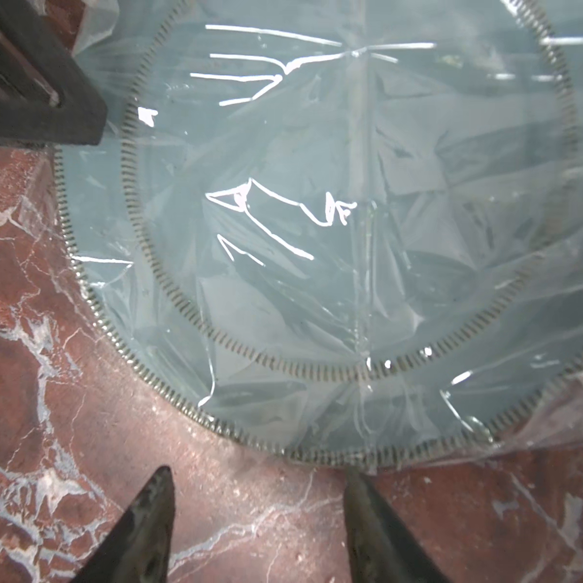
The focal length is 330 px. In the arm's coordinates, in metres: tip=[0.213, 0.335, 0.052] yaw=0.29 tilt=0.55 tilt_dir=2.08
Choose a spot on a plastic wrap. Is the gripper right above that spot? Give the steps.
Plastic wrap: at (368, 201)
Going straight down, the gripper lands at: (269, 439)
Error right in the picture ~ 0.038 m
Error up in the picture ~ 0.084 m
Picture right, in the arm's axes = (cos(yaw), sin(yaw)) = (cos(0.29), sin(0.29)) = (0.958, 0.286)
Picture up, in the arm's axes = (-sin(yaw), cos(yaw)) = (-0.286, 0.958)
Move = error right * picture right + error up * picture up = 0.038 * (0.958, 0.286) + 0.084 * (-0.286, 0.958) = (0.012, 0.091) m
Goal = tip + move = (0.213, 0.335) + (0.012, 0.091) = (0.225, 0.426) m
Length of the move = sqrt(0.012**2 + 0.091**2) = 0.092 m
Lined up (within 0.02 m)? 0.092 >= 0.02, so no
